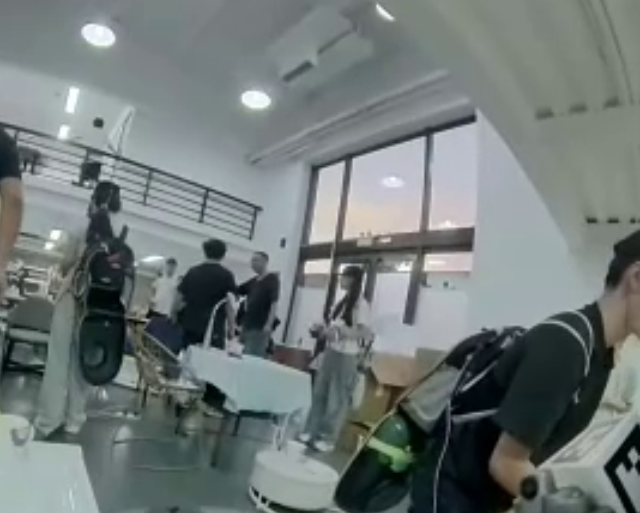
Question: Depth estimate for the spot at x=245, y=149, please. Give it in m. Number only.
Answer: 6.94

Question: Depth estimate for the spot at x=255, y=58, please. Give it in m. Number only.
Answer: 5.35

Question: Depth estimate for the spot at x=308, y=197, please. Give it in m. Number only.
Answer: 6.86

